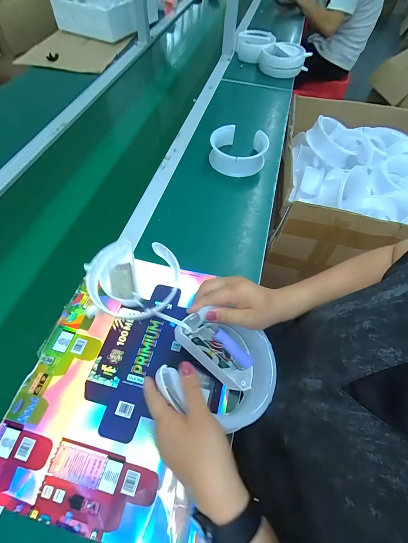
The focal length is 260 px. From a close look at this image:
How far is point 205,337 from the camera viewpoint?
0.34 meters

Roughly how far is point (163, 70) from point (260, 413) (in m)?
1.48

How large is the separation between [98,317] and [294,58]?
3.362ft

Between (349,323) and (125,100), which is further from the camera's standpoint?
(125,100)

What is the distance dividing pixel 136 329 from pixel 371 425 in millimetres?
328

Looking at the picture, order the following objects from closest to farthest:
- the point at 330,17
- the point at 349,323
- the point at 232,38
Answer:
1. the point at 349,323
2. the point at 232,38
3. the point at 330,17

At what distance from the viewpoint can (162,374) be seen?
0.30 m

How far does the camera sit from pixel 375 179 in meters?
0.64

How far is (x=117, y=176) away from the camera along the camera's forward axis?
1683 mm

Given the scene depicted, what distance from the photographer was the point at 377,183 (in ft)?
2.06

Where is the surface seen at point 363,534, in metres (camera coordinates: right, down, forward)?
(0.096, 0.158, 0.154)

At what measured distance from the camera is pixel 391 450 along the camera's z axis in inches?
6.60

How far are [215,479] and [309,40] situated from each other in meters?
1.88

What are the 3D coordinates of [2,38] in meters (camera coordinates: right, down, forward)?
(-1.121, -1.297, 1.426)

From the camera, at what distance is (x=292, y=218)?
1.878 ft

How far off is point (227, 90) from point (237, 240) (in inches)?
27.86

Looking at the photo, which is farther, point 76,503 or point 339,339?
point 76,503

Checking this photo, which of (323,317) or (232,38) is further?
(232,38)

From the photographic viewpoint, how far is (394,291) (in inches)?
9.02

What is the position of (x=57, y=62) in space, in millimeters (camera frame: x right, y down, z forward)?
(-538, -766, 939)

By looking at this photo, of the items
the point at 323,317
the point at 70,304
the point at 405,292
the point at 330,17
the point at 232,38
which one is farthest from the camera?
the point at 330,17

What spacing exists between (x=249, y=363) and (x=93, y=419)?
0.22 metres

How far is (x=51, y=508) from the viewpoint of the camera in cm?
29.8
